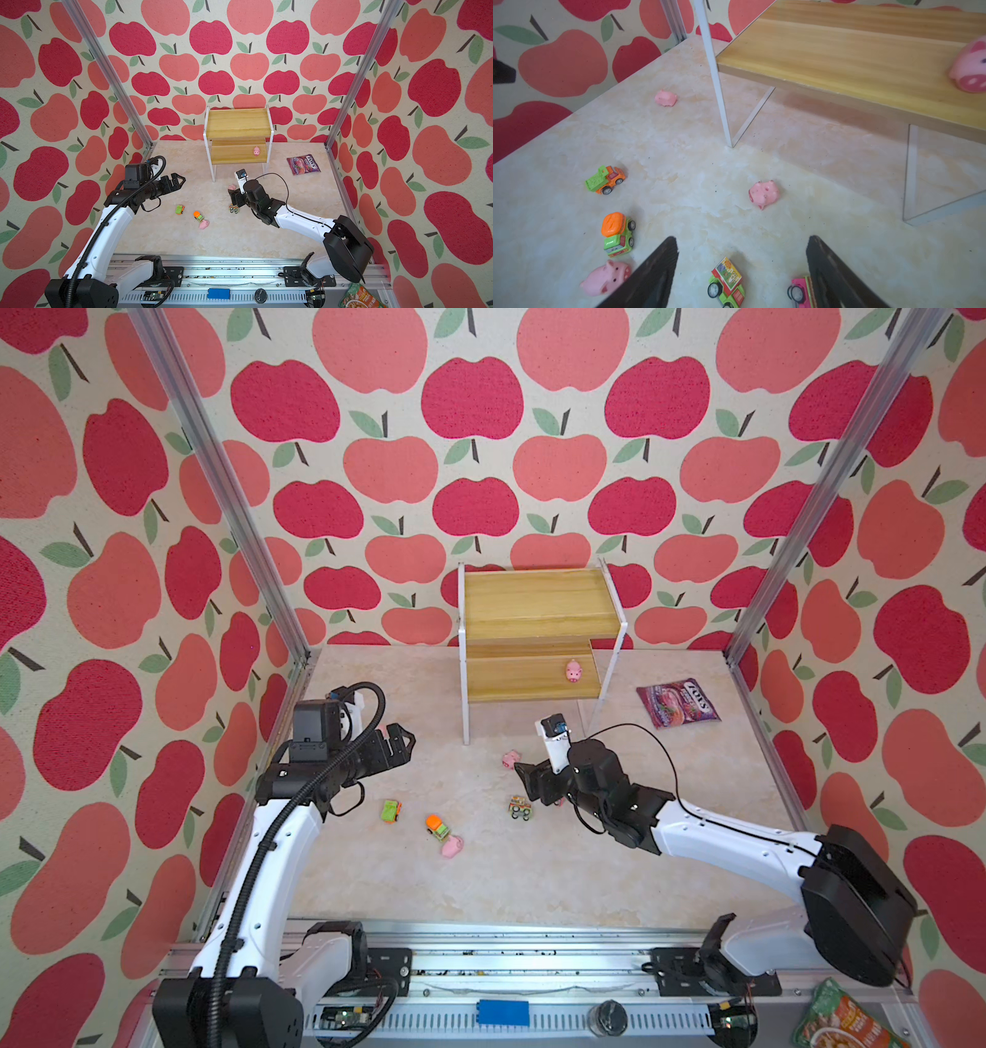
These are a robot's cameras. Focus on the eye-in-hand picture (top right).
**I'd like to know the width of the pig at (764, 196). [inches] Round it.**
About 2 in.

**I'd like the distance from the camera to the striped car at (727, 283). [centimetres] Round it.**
Close to 19 cm.

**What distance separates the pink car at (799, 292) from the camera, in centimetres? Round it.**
Estimated at 18 cm.

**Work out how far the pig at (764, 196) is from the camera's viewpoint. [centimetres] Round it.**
Estimated at 24 cm.

